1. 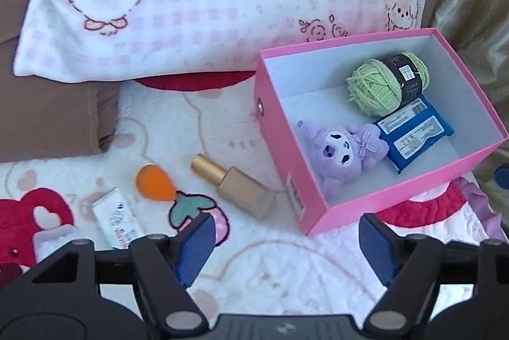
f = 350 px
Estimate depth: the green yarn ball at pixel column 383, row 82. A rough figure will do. The estimated depth of the green yarn ball at pixel column 383, row 82 from the camera is 18 inches.
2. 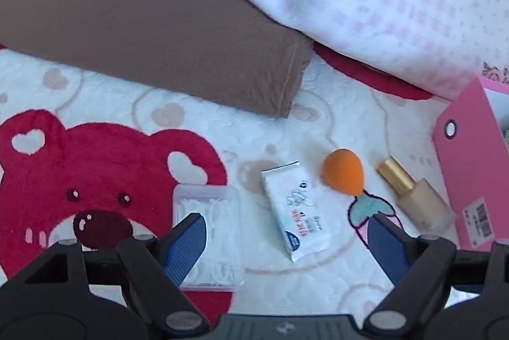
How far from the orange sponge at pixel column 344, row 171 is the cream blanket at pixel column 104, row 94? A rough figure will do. Measured in 3D, the distance from the cream blanket at pixel column 104, row 94 to the orange sponge at pixel column 344, row 171 is 10 inches.
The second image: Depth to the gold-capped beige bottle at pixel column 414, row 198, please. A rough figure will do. The distance from the camera to the gold-capped beige bottle at pixel column 414, row 198 is 14 inches.
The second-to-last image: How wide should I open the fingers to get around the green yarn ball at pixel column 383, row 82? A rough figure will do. Edge to edge, the green yarn ball at pixel column 383, row 82 spans 3 inches.
